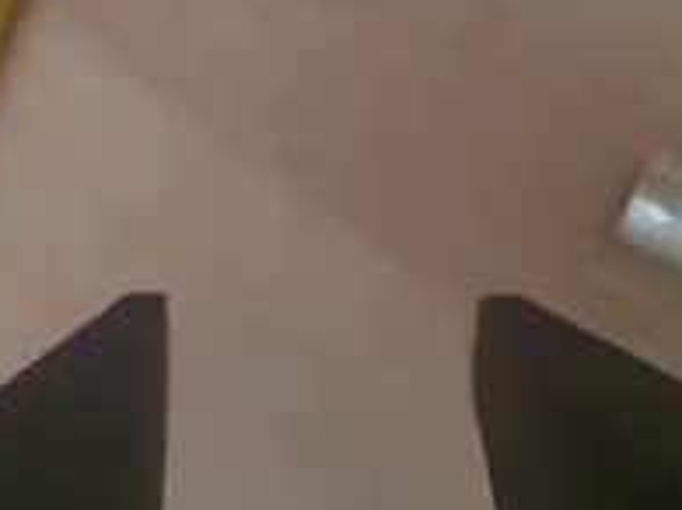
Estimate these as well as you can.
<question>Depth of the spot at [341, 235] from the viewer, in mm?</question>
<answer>It's 128 millimetres away.</answer>
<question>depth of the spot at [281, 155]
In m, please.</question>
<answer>The spot at [281, 155] sits about 0.127 metres away.</answer>
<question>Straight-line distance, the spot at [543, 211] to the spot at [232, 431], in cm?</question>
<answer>About 4.4 centimetres, straight-line.</answer>
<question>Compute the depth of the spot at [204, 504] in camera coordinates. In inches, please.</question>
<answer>Close to 5.4 inches.</answer>
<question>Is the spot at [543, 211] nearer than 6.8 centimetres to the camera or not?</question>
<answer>no</answer>
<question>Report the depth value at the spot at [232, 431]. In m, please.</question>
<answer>Depth: 0.135 metres.</answer>
